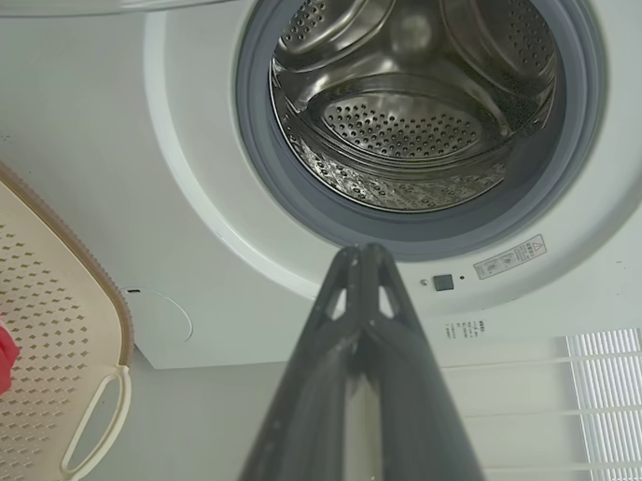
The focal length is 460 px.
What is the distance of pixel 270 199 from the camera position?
51.2cm

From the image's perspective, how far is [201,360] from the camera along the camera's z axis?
67.8cm

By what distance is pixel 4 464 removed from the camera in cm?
45.2

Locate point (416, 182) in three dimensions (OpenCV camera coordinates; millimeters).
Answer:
(108, -66, 510)

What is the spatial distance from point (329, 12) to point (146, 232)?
32.0 centimetres

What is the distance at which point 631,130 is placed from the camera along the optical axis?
38.8 centimetres

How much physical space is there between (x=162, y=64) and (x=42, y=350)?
1.107 ft

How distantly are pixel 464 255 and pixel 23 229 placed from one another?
0.444m

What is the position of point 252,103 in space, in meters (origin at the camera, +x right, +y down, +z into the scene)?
(-0.067, -0.135, 0.458)

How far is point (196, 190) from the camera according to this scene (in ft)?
1.688

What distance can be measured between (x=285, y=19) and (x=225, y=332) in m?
0.402

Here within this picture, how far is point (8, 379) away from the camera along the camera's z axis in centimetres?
48.2

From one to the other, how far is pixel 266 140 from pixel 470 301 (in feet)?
0.975

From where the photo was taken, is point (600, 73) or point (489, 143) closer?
point (600, 73)

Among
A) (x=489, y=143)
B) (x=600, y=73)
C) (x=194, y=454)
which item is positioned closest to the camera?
(x=600, y=73)

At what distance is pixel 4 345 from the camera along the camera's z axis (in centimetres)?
48.7

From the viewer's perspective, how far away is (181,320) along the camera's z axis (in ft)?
2.089

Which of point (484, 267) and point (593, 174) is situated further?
point (484, 267)

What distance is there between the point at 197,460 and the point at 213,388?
119 mm

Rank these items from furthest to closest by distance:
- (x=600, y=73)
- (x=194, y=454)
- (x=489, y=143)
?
1. (x=194, y=454)
2. (x=489, y=143)
3. (x=600, y=73)

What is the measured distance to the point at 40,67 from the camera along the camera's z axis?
18.25 inches

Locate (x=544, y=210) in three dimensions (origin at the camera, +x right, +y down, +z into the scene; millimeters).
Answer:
(229, -31, 449)

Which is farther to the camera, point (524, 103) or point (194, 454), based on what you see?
point (194, 454)
